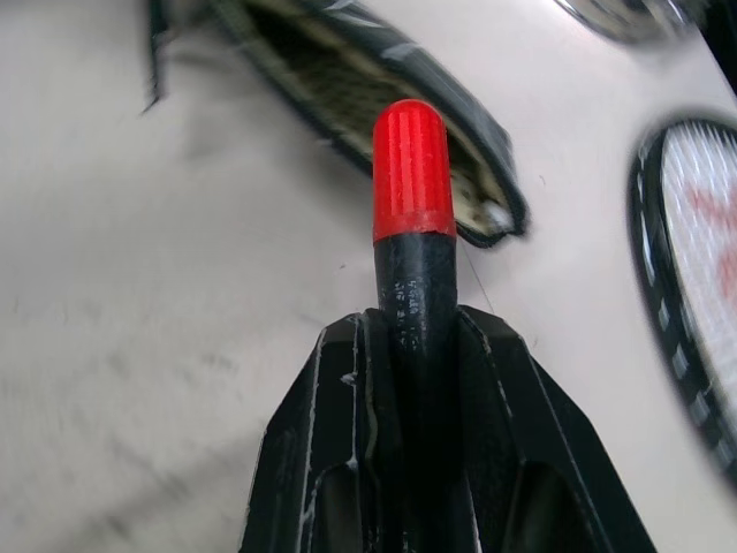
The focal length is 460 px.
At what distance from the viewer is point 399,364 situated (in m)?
0.085

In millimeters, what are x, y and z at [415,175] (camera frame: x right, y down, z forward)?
(11, -21, 96)

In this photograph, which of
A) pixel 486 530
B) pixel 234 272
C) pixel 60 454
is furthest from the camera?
pixel 234 272

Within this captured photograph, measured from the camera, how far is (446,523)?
75 millimetres

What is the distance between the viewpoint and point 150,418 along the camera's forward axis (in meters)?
0.140

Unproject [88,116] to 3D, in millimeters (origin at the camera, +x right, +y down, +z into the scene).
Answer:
(-96, -56, 157)

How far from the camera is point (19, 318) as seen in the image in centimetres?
13.3

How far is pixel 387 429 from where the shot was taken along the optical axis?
65 millimetres

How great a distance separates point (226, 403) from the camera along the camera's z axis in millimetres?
150

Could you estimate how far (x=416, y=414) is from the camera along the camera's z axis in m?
0.080

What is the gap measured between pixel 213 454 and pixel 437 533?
0.302ft

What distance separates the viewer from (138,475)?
0.438ft

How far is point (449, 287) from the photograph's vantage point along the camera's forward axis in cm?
9.1

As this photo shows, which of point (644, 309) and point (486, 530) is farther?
point (644, 309)

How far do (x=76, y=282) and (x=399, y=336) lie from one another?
0.112m

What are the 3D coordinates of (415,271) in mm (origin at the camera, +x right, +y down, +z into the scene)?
(10, -1, 90)

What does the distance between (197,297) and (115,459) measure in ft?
0.179

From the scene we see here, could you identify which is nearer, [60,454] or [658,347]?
[60,454]

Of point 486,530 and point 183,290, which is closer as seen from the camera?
point 486,530

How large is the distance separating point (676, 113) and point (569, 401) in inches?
14.81

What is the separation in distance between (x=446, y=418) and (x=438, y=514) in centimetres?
1.6

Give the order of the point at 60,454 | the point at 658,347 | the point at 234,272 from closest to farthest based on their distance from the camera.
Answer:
the point at 60,454 < the point at 234,272 < the point at 658,347
